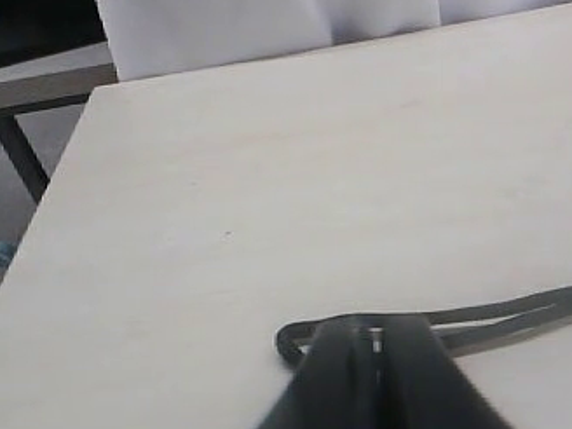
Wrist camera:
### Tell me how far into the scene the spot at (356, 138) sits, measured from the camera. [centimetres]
Looks like 54.7 cm.

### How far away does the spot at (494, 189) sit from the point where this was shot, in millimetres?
I'd estimate 469 mm.

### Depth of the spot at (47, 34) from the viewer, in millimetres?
760 mm from the camera.

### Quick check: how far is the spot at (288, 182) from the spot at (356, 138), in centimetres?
They're about 5.8 cm apart.

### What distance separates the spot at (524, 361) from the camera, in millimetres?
The camera is 361 mm from the spot at (524, 361).

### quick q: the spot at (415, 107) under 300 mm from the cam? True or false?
false

